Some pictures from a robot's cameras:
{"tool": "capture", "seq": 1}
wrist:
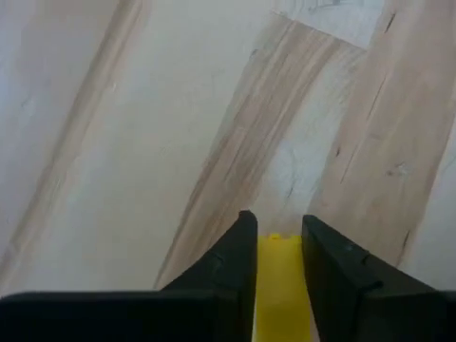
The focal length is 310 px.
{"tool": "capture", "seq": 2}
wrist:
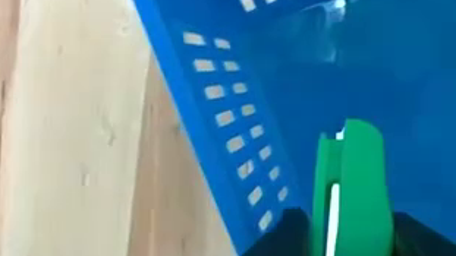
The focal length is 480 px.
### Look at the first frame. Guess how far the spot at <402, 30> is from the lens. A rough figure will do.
~12 centimetres.

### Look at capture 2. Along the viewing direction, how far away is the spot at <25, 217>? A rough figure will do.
~17 centimetres.

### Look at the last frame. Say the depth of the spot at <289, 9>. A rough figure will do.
~15 centimetres.

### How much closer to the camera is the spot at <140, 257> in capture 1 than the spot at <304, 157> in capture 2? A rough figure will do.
4 centimetres.

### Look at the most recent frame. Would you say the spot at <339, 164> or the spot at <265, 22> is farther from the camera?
The spot at <265, 22>.

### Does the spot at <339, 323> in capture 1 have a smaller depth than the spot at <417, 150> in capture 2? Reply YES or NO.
YES.

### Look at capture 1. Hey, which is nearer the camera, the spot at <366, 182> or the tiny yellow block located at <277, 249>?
The tiny yellow block located at <277, 249>.

